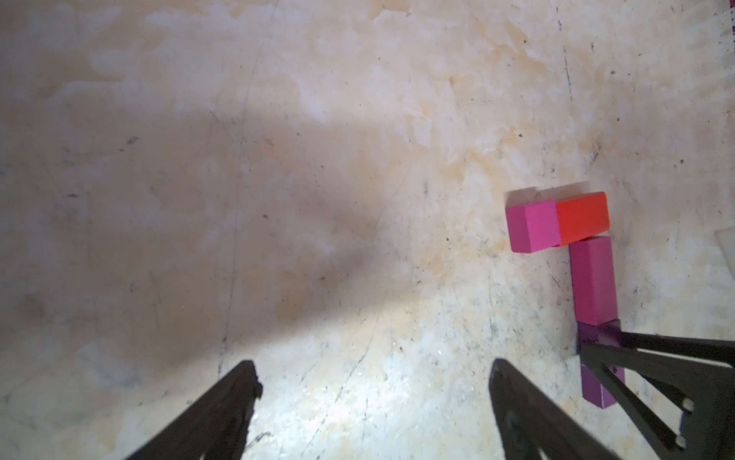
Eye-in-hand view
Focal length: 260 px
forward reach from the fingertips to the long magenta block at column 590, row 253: 10.0 cm
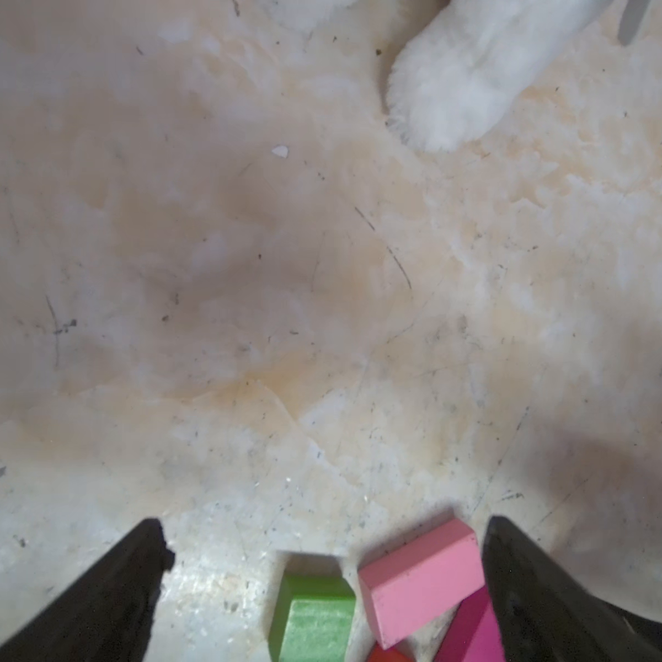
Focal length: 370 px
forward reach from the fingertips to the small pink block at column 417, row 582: 4.1 cm
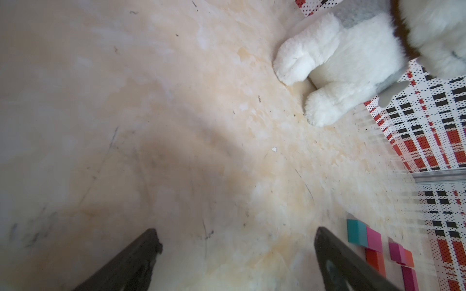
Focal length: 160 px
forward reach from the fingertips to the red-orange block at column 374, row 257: 9.0 cm
